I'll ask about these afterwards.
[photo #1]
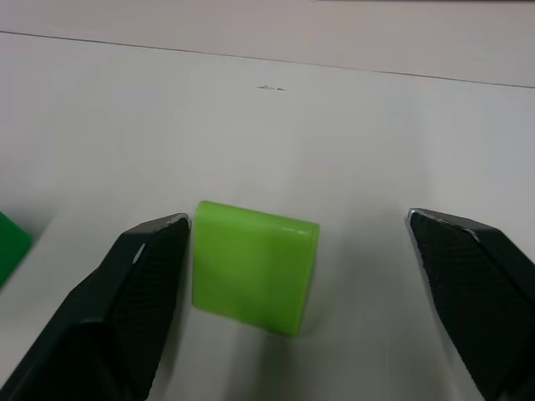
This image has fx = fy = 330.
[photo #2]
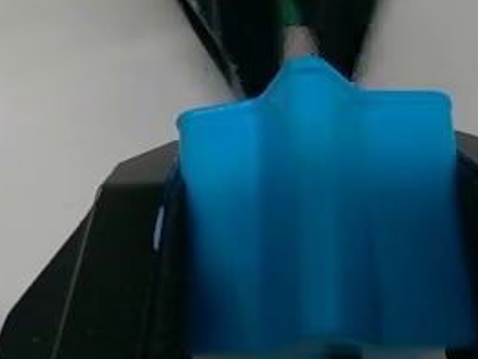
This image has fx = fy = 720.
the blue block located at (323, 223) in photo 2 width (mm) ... 29
